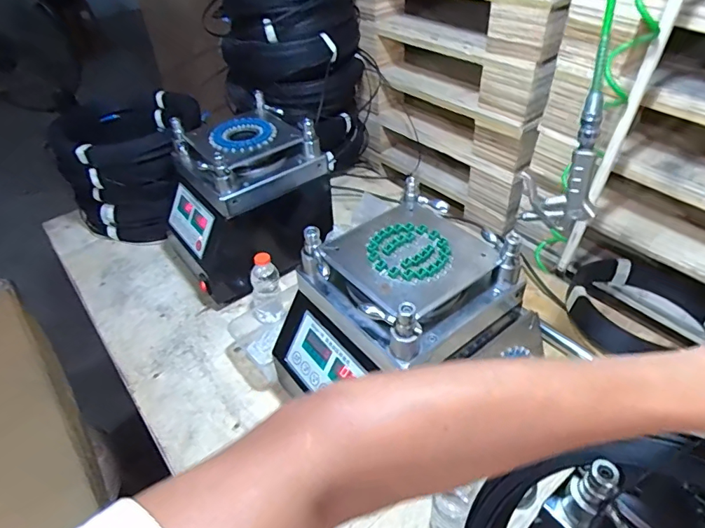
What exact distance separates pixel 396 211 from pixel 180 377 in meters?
0.47

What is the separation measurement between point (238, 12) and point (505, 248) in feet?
2.79

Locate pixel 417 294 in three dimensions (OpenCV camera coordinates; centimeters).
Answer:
(7.4, 3.5, 53.3)

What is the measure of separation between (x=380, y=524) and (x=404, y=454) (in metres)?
0.45

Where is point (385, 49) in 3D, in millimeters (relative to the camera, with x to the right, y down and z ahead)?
(87, -575, 1251)

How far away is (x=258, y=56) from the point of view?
3.359ft

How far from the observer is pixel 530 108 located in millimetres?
954

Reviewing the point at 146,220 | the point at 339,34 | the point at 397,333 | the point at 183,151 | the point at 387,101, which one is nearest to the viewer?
the point at 397,333

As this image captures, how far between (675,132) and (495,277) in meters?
0.69

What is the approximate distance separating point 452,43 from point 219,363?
2.775 ft

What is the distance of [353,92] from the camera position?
1.23 m

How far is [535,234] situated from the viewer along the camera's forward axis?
1093 mm

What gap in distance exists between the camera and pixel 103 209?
3.414 ft

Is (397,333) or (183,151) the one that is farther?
(183,151)

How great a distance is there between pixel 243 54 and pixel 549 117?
723mm

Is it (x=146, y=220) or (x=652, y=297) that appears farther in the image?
(x=146, y=220)

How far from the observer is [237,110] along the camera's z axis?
125.3 centimetres

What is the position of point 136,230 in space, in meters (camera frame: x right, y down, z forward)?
(-0.492, -0.077, 1.064)

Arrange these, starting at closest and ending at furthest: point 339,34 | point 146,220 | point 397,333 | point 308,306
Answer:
point 397,333 < point 308,306 < point 146,220 < point 339,34

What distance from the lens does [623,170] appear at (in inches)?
33.16

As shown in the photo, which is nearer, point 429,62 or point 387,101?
point 429,62

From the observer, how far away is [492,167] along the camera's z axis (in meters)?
1.13

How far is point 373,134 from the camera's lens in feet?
4.49
